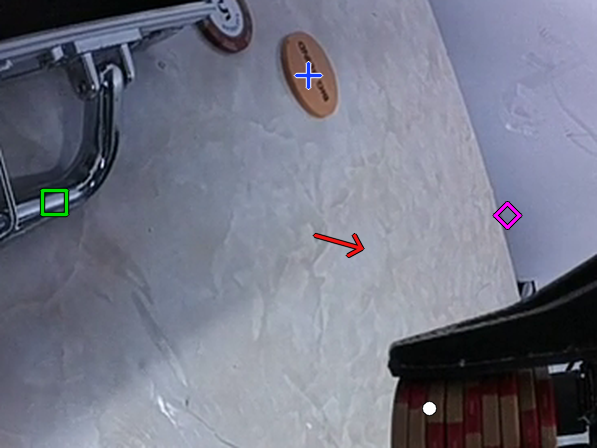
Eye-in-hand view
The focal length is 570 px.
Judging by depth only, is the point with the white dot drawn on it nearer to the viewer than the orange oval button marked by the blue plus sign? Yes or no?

Yes

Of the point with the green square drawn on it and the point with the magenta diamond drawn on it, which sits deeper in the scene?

point with the magenta diamond drawn on it

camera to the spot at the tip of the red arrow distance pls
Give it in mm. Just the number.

306

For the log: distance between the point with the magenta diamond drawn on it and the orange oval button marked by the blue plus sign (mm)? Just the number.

452

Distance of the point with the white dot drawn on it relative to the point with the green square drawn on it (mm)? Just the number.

105

